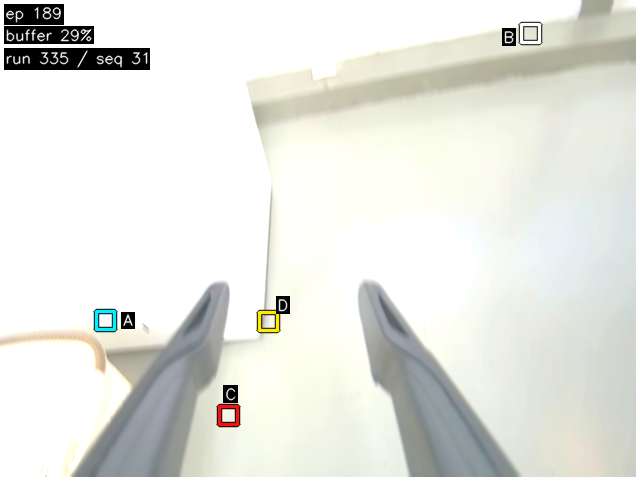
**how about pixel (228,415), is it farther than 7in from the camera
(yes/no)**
Yes

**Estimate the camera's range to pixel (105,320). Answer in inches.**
15.3

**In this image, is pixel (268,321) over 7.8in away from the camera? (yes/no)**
Yes

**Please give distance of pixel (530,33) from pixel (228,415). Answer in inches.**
45.4

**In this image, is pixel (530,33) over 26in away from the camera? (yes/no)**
Yes

